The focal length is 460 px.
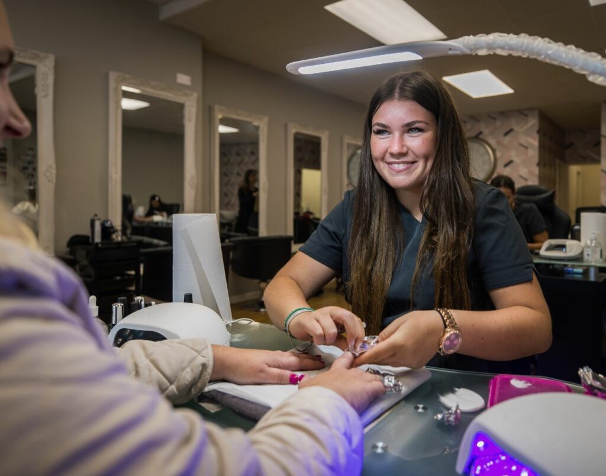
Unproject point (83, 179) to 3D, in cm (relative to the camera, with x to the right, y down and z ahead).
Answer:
(-190, -51, 398)

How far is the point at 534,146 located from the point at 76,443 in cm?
940

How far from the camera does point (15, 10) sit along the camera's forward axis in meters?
3.45

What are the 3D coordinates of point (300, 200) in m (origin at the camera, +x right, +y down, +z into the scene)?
(-0.04, -0.55, 6.76)

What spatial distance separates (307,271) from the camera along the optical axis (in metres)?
1.53

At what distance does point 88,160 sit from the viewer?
4.01 meters

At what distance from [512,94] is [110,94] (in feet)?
19.9

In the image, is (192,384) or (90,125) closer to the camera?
(192,384)

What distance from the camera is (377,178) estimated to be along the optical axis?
1516mm

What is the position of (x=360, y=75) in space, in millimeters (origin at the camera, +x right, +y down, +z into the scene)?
(772, -2192, 6199)

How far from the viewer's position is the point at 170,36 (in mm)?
4594

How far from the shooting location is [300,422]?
0.52m

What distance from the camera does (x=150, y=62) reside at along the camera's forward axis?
441 cm

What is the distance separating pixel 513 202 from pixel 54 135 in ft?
14.0

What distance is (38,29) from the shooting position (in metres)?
3.61

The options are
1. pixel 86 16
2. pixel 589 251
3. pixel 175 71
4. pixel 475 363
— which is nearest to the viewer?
pixel 475 363

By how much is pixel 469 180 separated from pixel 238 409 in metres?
0.99

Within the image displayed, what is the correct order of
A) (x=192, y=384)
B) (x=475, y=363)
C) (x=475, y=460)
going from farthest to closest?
(x=475, y=363) > (x=192, y=384) > (x=475, y=460)

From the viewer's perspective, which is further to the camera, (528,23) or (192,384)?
(528,23)

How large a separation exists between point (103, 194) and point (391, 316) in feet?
11.5

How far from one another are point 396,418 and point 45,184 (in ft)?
12.2

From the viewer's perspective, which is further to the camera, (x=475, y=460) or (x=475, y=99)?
(x=475, y=99)

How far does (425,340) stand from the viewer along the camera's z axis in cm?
92
